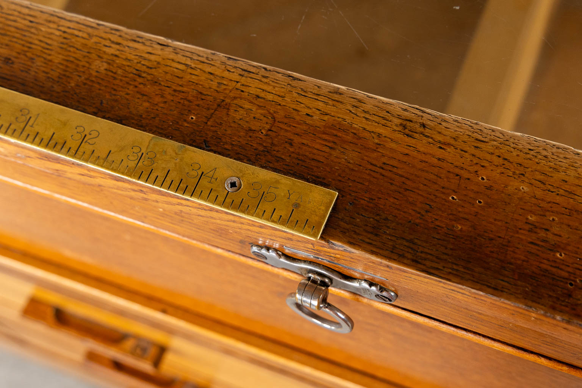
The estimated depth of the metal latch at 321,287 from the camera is 25.0 centimeters.
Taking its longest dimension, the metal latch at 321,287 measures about 5.8 centimeters.
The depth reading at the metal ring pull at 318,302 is 24.5 centimeters.
